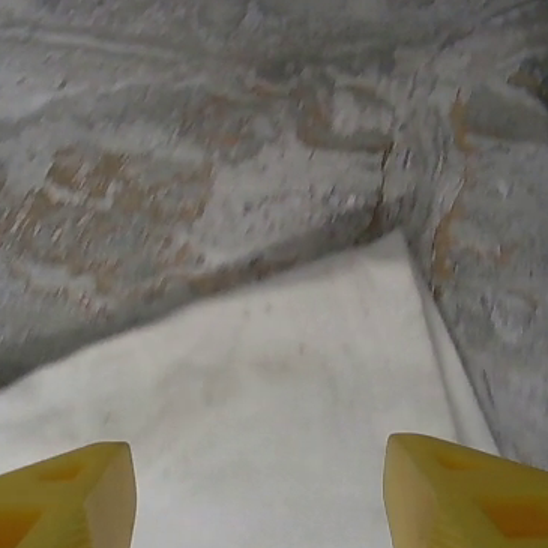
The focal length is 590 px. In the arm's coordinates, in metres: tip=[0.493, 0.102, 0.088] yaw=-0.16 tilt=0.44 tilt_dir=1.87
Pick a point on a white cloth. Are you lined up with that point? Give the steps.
White cloth: pixel (258, 401)
Where the gripper would land: (310, 358)
Gap right in the image ≈ -0.015 m
Gap up in the image ≈ -0.014 m
Image right, in the arm's axes = (cos(yaw), sin(yaw)) = (cos(-0.16), sin(-0.16)) = (0.987, -0.159)
Image up, in the arm's axes = (-sin(yaw), cos(yaw)) = (0.159, 0.987)
Move = gap right × image right + gap up × image up = -0.015 × (0.987, -0.159) + (-0.014) × (0.159, 0.987) = (-0.017, -0.011) m
New position = tip + move = (0.493, 0.102) + (-0.017, -0.011) = (0.476, 0.091) m
Distance to move = √((-0.017)² + (-0.011)²) = 0.02025 m
Lined up (within 0.02 m)? 0.02025 ≥ 0.02, so no
